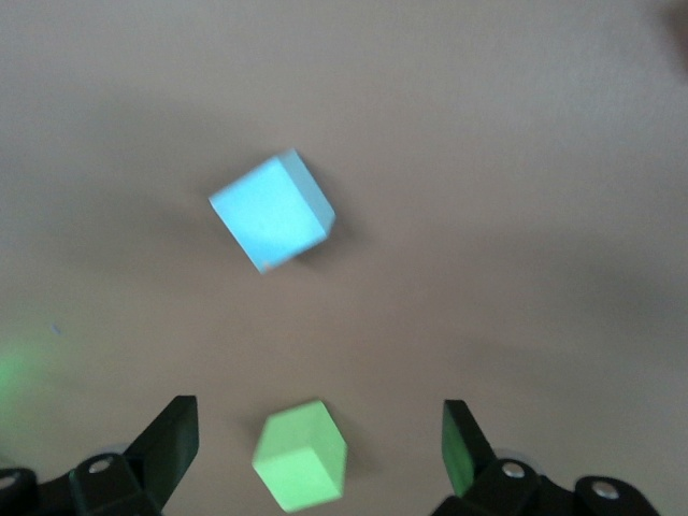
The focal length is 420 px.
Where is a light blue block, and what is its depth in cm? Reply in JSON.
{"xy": [271, 210], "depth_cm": 28.4}
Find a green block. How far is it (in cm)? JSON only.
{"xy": [300, 455], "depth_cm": 34.8}
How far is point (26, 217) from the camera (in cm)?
36.5
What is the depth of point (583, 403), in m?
0.39
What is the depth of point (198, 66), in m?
0.31
